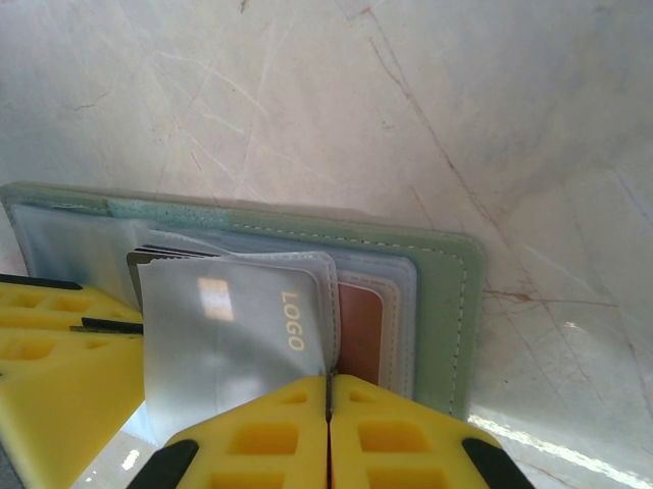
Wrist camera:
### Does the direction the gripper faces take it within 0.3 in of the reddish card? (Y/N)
N.

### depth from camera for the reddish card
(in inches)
Approximately 3.5 in.

